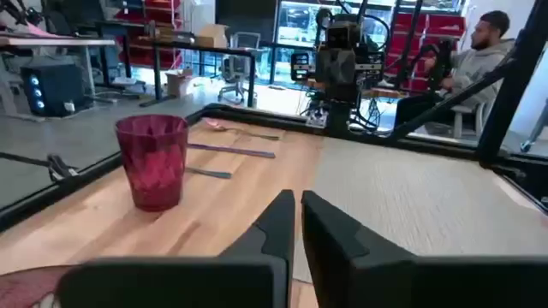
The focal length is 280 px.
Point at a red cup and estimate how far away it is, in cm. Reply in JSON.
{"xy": [152, 178], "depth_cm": 35.2}
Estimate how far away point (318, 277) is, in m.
0.08
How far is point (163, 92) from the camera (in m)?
4.00
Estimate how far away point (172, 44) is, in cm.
308.8
